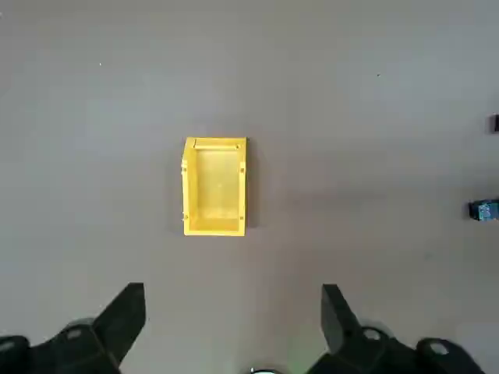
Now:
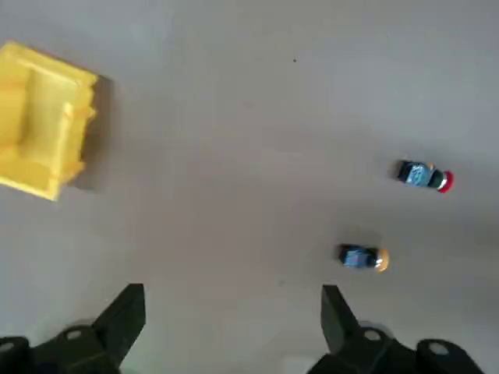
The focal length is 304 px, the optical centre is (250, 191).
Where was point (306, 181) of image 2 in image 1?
[418, 161]
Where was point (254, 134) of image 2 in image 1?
[366, 139]
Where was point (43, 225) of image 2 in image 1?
[226, 266]
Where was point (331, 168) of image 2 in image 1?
[435, 143]
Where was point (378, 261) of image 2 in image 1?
out of view
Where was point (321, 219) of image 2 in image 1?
[442, 187]
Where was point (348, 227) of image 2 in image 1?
[467, 185]
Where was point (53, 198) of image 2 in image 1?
[242, 233]
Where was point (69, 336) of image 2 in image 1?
on the gripper
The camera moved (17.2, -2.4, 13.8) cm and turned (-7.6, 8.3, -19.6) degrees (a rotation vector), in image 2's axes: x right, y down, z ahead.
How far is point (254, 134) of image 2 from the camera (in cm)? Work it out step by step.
Same point in image 1: (366, 139)
Lens distortion: small
Without the rotation = (366, 139) rotated by (7.6, -8.3, 19.6) degrees = (338, 135)
Shift in x = 338 - 254 = 84 px
Pixels from centre = 338 - 250 = 88 px
Depth = (focal length · move right - pixels from centre · move ahead) / shift = (304 · 17.2 - 88 · 13.8) / 84 = (5228.8 - 1214.4) / 84 = 4014.4 / 84 = 47.8 cm
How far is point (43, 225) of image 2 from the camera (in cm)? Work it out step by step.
Same point in image 1: (226, 266)
Lens distortion: small
Without the rotation = (226, 266) rotated by (7.6, -8.3, 19.6) degrees = (165, 207)
Shift in x = 165 - 43 = 122 px
Pixels from centre = 165 - 250 = -85 px
Depth = (focal length · move right - pixels from centre · move ahead) / shift = (304 · 17.2 - (-85) · 13.8) / 122 = (5228.8 - (-1173)) / 122 = 6401.8 / 122 = 52.5 cm
